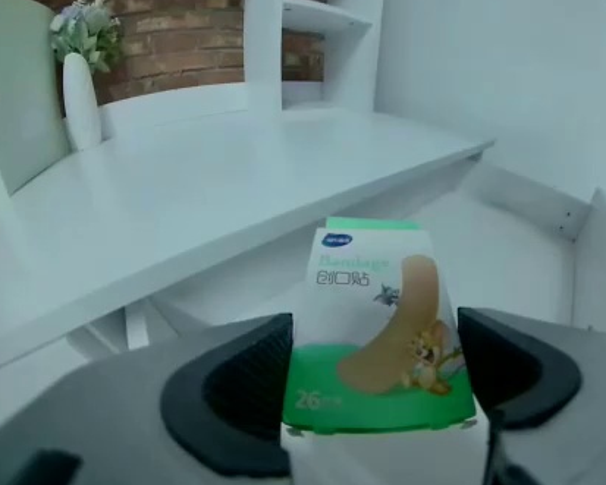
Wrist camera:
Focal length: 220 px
Operator: Given pixel (282, 166) and pixel (470, 129), return the one farther from the camera. Reply in plain English.
Robot: Of pixel (282, 166) and pixel (470, 129), the more distant from the viewpoint is pixel (470, 129).
Operator: Given pixel (514, 59) and pixel (392, 19), return the one farther from the camera. Reply in plain English.
Robot: Of pixel (514, 59) and pixel (392, 19), the more distant from the viewpoint is pixel (392, 19).
Operator: Given pixel (471, 179) and pixel (182, 109), return the one farther from the camera. Reply in plain English.
Robot: Of pixel (471, 179) and pixel (182, 109), the more distant from the viewpoint is pixel (182, 109).
Operator: Tell me the distance between pixel (465, 19) and pixel (392, 19). Reply in plain English.
Robot: The vector from pixel (465, 19) to pixel (392, 19) has a length of 32.5cm.
Operator: Depth estimate for pixel (465, 19), please. Reply in plain English.
Robot: The camera is separated from pixel (465, 19) by 36.9cm.
